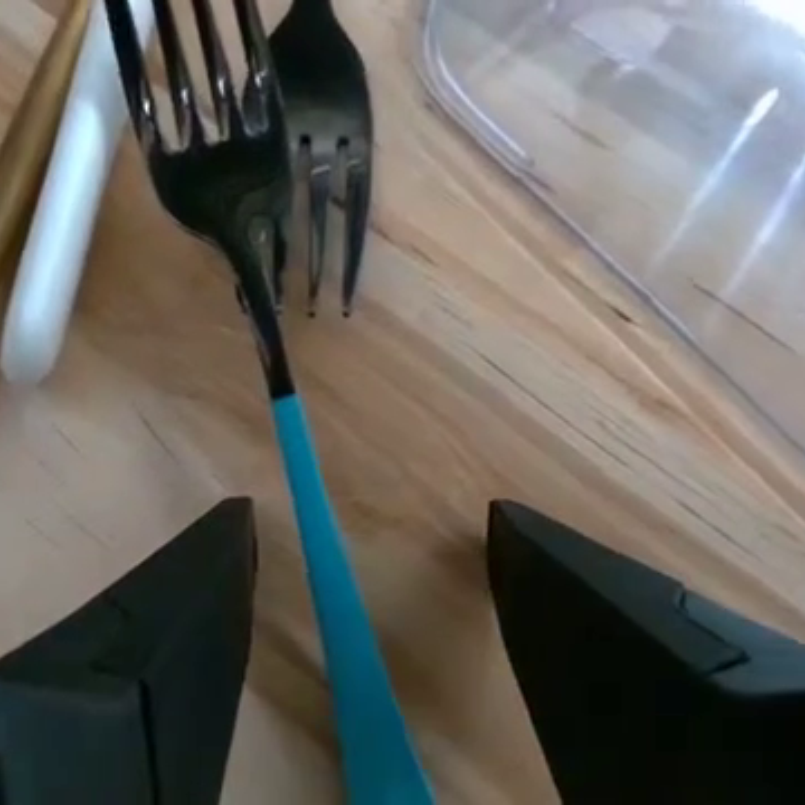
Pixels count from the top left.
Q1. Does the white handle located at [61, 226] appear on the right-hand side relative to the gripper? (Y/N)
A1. N

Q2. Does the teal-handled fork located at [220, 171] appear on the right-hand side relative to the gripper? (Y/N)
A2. N

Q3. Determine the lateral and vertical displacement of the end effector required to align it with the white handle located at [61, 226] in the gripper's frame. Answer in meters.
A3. Move 0.048 meters to the left and 0.042 meters up.

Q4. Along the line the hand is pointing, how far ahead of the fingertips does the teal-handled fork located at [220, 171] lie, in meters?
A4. I'd say 0.008 meters.

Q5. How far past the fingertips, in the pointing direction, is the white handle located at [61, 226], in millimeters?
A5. 14 millimeters in the pointing direction.

